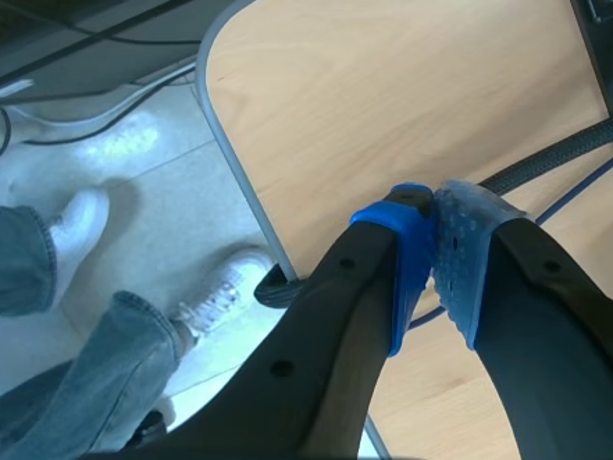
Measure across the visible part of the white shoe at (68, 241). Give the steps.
Actual size: about 7.3 cm
Opposite edges: (49, 229), (87, 253)
Apparent size = sqrt((87 - 49)^2 + (253 - 229)^2) = 45 px
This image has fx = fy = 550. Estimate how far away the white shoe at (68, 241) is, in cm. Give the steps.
Distance from the camera = focal length * actual size / apparent size = 550 * 7.3 / 45 = 89.2 cm
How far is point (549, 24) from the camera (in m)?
0.350
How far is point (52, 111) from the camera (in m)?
1.009
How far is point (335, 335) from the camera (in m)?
0.075
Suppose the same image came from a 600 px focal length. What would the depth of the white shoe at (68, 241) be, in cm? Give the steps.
Distance from the camera = focal length * actual size / apparent size = 600 * 7.3 / 45 = 97.3 cm
